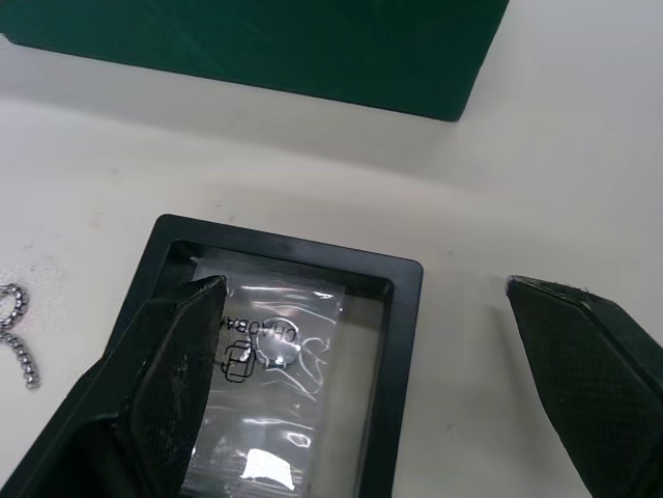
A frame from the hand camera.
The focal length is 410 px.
- What depth would a depth sensor at the camera report for point (209, 397)?
A) 0.045 metres B) 0.095 metres
- B)
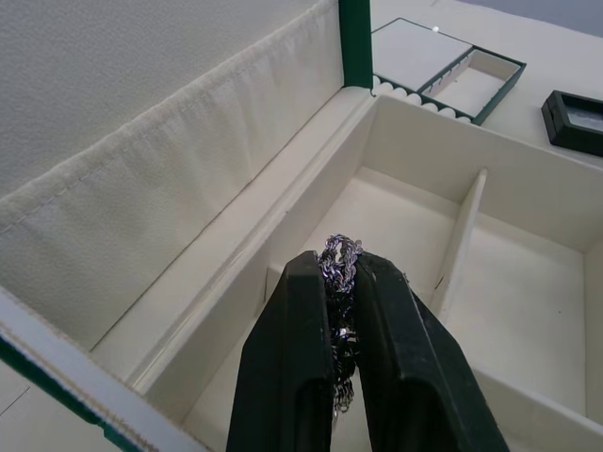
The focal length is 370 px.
- What depth would a depth sensor at the camera report for point (231, 25)?
A) 0.138 metres B) 0.291 metres
- A)
